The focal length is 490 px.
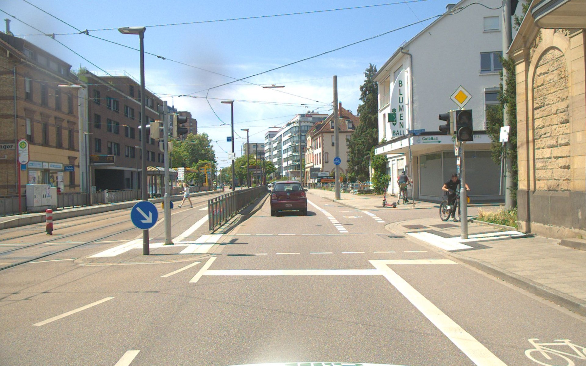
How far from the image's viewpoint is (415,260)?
968cm

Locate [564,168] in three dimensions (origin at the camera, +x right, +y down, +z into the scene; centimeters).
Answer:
(587, -25, 1084)

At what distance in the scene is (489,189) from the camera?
27.8 meters

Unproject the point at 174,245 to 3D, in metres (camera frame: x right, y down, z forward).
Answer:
(-3.02, 1.54, 12.08)

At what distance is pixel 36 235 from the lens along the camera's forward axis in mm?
17413

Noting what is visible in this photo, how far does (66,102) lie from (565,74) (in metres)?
53.4

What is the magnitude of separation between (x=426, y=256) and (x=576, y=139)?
3.87 metres

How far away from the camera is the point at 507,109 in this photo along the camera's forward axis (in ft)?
49.0

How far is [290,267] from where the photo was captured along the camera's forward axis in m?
8.92

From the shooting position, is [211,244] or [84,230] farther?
[84,230]

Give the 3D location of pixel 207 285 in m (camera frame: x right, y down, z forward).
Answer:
(-1.33, 1.49, 7.26)

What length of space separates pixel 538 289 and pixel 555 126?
5.59 meters

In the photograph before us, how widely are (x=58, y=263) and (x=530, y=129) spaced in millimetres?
11183

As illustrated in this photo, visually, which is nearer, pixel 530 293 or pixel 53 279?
pixel 530 293

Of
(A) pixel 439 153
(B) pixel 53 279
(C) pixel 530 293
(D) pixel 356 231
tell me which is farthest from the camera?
(A) pixel 439 153

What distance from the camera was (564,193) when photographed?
10812mm

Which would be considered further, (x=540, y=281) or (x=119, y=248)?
(x=119, y=248)

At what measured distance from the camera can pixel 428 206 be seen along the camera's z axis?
2511 centimetres

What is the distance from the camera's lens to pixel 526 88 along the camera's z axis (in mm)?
12199

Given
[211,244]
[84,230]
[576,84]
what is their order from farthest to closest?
[84,230], [211,244], [576,84]

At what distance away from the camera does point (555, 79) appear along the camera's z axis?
11.1 meters

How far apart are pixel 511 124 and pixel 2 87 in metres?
43.9

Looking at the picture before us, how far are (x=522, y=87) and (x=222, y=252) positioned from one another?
8367mm
